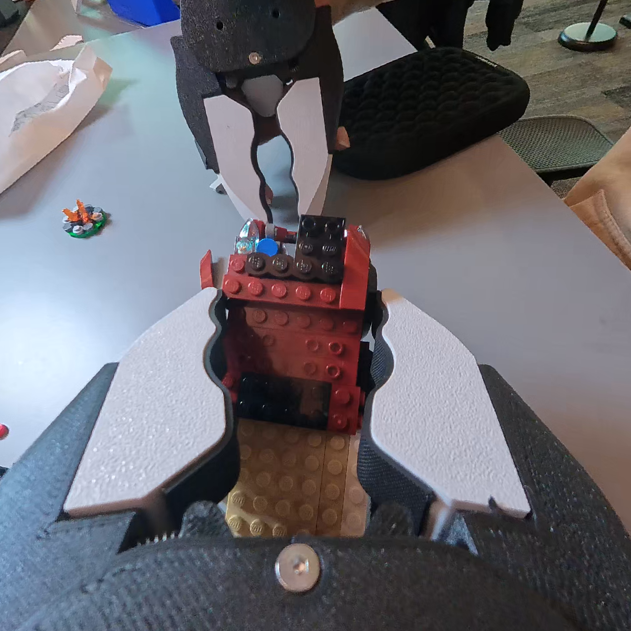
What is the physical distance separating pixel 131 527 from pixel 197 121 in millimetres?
217

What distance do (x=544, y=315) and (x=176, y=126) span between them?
0.360 meters

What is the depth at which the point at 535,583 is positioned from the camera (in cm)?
5.3

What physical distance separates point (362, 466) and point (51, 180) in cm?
39.2

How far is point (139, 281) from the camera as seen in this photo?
0.253m

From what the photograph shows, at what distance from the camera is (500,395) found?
8.5cm

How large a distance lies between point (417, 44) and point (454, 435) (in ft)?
3.809

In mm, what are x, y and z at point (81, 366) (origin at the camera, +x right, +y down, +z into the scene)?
(-145, 32, 220)

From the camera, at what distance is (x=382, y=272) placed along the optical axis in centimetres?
24.1

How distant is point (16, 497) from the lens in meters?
0.059

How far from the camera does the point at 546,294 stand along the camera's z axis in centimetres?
22.1

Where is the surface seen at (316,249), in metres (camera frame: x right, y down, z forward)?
(0.000, -0.023, 0.126)

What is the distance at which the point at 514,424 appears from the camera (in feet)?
0.256

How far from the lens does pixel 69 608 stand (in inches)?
1.74

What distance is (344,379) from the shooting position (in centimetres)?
12.5

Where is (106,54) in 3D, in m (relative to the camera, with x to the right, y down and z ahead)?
(-0.276, -0.344, 0.472)
